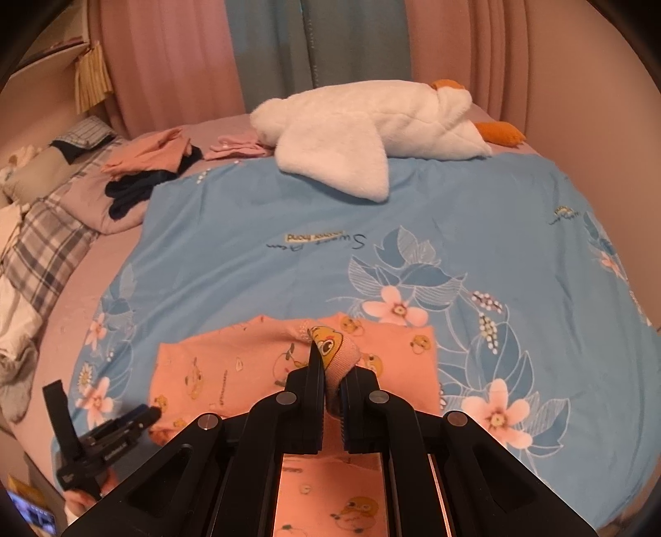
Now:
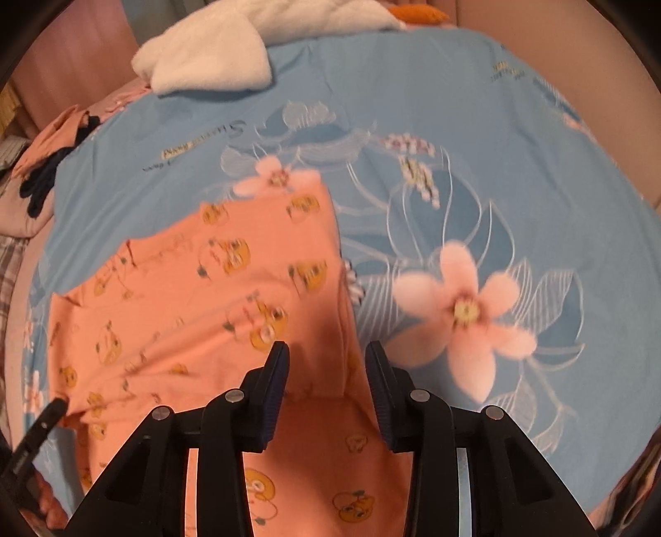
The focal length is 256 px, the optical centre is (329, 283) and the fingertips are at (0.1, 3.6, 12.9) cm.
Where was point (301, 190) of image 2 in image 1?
[418, 328]
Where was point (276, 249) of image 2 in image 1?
[401, 370]
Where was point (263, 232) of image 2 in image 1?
[393, 355]
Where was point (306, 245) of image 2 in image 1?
[421, 372]
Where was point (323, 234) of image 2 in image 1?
[431, 367]
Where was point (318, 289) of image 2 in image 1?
[423, 400]
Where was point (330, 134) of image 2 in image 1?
[436, 279]
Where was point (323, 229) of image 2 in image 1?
[432, 363]
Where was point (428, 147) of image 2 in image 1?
[498, 306]
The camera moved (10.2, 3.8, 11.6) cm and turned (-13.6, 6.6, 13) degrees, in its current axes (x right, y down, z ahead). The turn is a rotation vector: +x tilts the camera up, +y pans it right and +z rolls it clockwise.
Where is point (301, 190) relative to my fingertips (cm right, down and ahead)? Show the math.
Match in image 1: (418, 328)
Lens distortion: too large to triangulate
Estimated depth: about 20.3 cm
Right of the camera: about -2.4 cm
Down from the camera: about -7.8 cm
From the fingertips = (right, down, depth) - fingertips = (-2.4, -7.8, 20.3) - (0.1, 3.6, 12.9) = (-2.5, -11.4, 7.4) cm
If I closed now, would that point be between the fingertips? no
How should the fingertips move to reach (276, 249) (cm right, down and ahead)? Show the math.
Match in image 1: (401, 370)
Lens distortion: too large to triangulate
Estimated depth: about 18.2 cm
Right of the camera: about -3.9 cm
Down from the camera: about -2.5 cm
From the fingertips = (right, down, depth) - fingertips = (-3.9, -2.5, 18.2) - (0.1, 3.6, 12.9) = (-4.0, -6.1, 5.3) cm
If I closed now, would that point be between the fingertips? no
